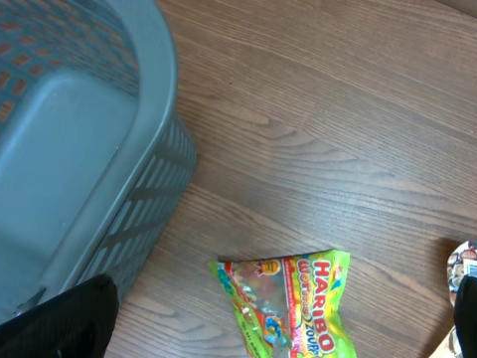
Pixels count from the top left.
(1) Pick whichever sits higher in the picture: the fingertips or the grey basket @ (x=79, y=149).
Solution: The grey basket @ (x=79, y=149).
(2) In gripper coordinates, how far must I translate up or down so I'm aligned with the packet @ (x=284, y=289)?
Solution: Down: 0.217 m.
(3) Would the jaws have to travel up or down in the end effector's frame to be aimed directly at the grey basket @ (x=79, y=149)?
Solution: Down.
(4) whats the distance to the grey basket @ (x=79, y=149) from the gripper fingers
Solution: 0.442 m.
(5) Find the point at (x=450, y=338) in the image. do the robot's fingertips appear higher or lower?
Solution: Higher.
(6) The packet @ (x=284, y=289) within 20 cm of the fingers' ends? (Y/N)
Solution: N.
